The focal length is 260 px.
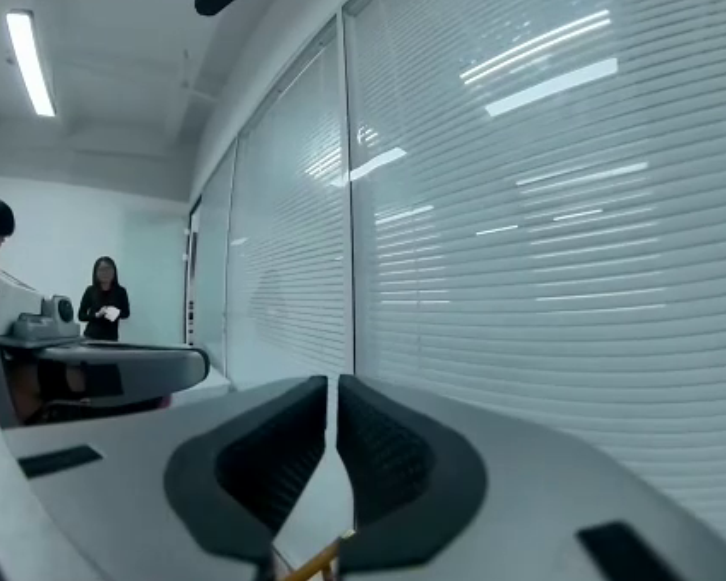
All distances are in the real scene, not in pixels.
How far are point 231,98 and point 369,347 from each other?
2.27 metres

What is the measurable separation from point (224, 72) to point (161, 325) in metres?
2.92

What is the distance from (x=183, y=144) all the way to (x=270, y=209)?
10.266ft

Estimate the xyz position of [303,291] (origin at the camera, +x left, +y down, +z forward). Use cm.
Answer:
(18.9, 0.5, 80.6)

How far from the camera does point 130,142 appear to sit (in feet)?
7.11

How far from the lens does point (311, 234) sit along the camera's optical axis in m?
0.77

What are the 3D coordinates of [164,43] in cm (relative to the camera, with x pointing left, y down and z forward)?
(167.8, -208.2, 120.6)

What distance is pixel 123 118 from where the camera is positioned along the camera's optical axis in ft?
6.27

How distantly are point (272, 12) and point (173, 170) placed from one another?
242.7 centimetres

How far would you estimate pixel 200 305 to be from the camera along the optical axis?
1886 mm

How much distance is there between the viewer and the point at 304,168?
31.63 inches

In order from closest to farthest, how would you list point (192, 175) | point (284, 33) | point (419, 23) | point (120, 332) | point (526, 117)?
1. point (526, 117)
2. point (419, 23)
3. point (284, 33)
4. point (120, 332)
5. point (192, 175)

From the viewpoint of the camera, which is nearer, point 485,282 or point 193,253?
point 485,282

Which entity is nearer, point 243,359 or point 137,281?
point 243,359

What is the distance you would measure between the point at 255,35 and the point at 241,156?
4.025 feet

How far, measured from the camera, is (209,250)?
1.73 meters

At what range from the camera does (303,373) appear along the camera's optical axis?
2.678 feet

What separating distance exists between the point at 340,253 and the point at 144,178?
132.95 inches

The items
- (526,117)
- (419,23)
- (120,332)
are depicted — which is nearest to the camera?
(526,117)

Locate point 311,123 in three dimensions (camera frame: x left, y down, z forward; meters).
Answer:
(0.173, -0.585, 0.778)

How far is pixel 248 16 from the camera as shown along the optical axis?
1.24 metres

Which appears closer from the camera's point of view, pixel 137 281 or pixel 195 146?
pixel 137 281

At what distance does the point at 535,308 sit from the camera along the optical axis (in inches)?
14.74
